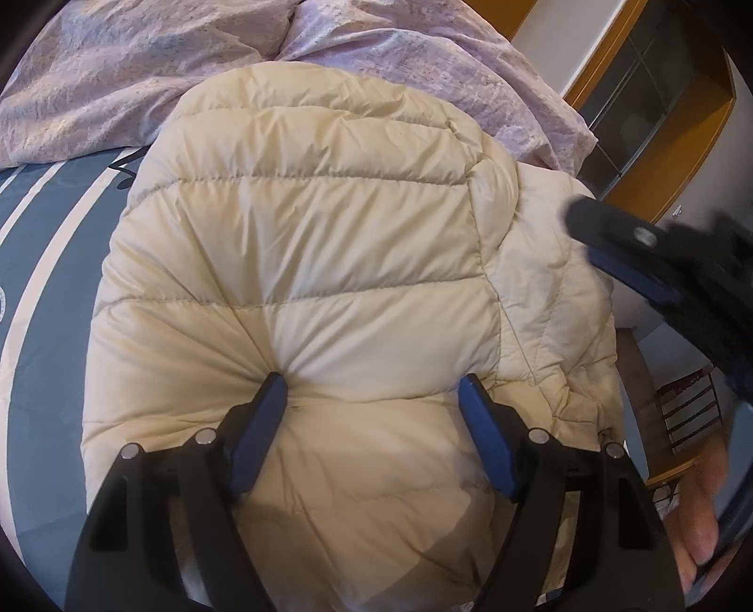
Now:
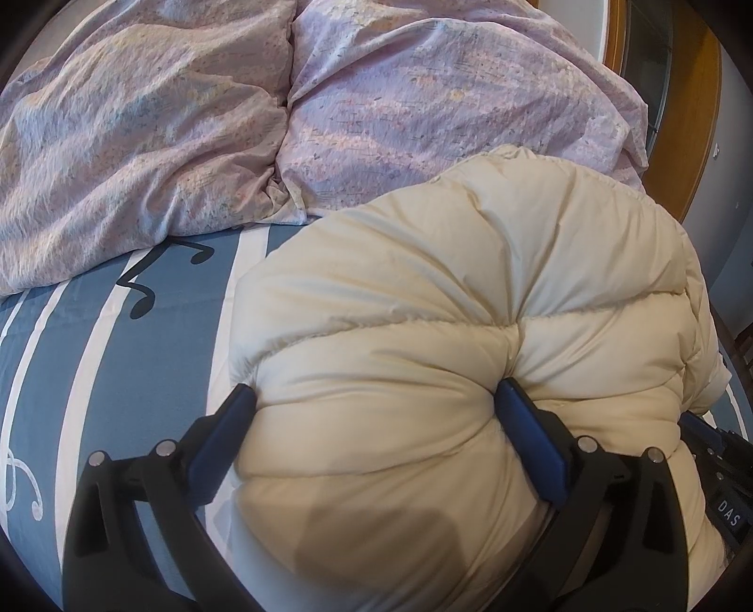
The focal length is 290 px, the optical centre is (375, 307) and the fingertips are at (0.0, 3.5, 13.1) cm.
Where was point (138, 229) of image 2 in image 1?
[136, 130]
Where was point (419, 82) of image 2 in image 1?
[365, 72]
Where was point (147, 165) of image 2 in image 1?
[160, 86]
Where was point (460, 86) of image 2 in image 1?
[395, 80]
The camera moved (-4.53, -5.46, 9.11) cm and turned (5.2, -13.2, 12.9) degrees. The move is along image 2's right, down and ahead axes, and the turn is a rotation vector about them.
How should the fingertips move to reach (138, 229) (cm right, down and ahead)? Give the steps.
Same point in image 1: (136, 130)
Lens distortion: too large to triangulate
Estimated depth: about 20.3 cm
Right of the camera: about -22.9 cm
Down from the camera: about -7.6 cm
From the fingertips = (right, down, depth) - fingertips = (-22.9, -7.6, 20.3) - (0.0, 3.5, 13.1) = (-22.9, -11.1, 7.2) cm
Between the fingers? no
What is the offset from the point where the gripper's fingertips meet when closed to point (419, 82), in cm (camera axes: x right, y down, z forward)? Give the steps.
Same point in image 1: (365, 72)
Lens distortion: too large to triangulate
Estimated depth: about 18.9 cm
Right of the camera: about 3.8 cm
Down from the camera: about -19.1 cm
From the fingertips = (right, down, depth) - fingertips = (3.8, -19.1, 18.9) - (0.0, 3.5, 13.1) = (3.8, -22.6, 5.8) cm
Between the fingers? no
